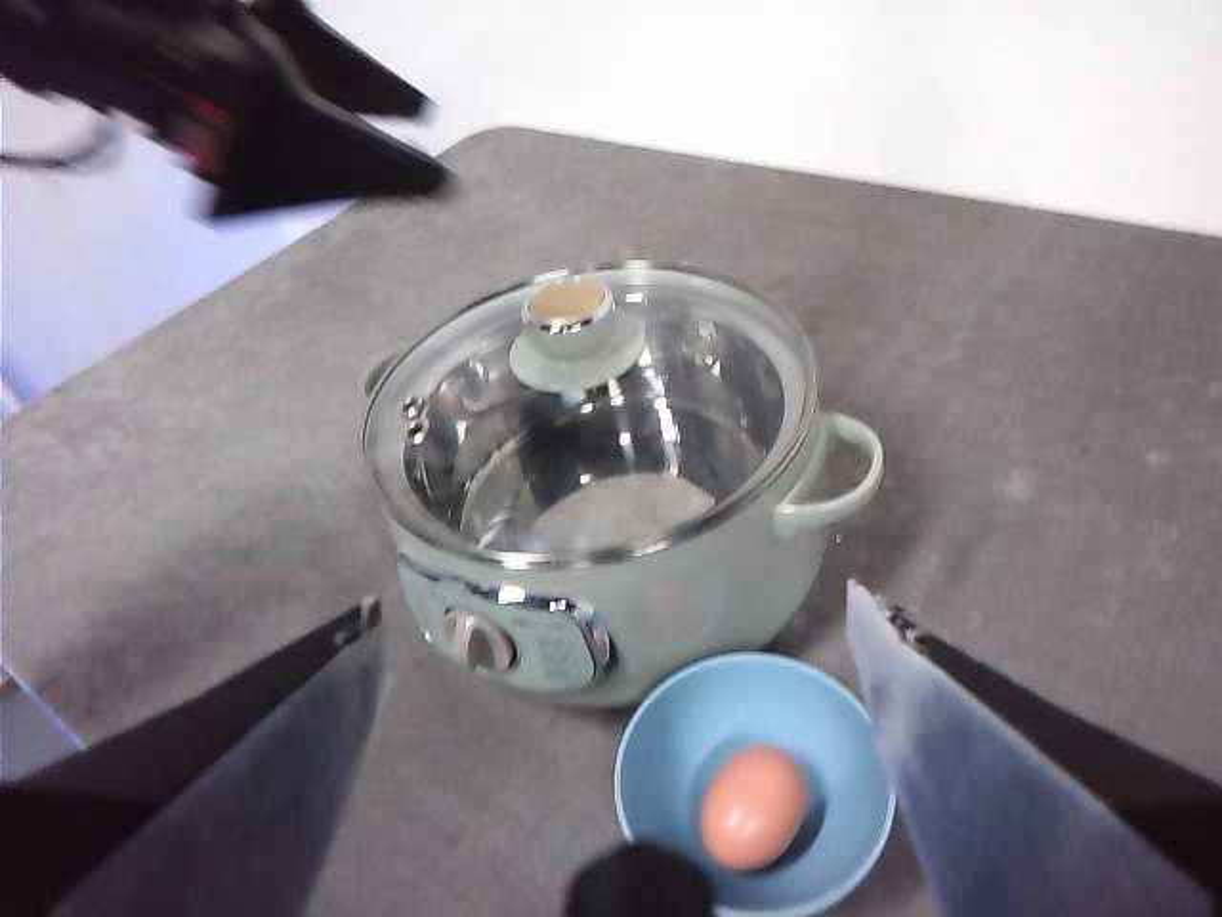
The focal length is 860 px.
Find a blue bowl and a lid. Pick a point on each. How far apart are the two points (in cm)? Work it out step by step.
Blue bowl: pixel (732, 702), depth ≈ 42.3 cm
Lid: pixel (592, 415), depth ≈ 56.2 cm
Difference across the image ≈ 16.5 cm
Depth difference = 56.2 − 42.3 = 13.9 cm
Total distance = √(difference across the image² + depth difference²) = √(16.5² + 13.9²) = 21.6 cm
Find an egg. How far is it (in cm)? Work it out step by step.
Position in the image: (753, 810)
Edges: (724, 866), (782, 750)
Size in the image = √((782 − 724)² + (866 − 750)²) = 130 px
Physical size ≈ 5.7 cm
Depth = focal length × physical size / size in the image = 860 × 5.7 / 130 = 37.7 cm
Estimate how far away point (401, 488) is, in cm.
43.6
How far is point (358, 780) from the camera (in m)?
0.462
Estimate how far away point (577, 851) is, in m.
0.419
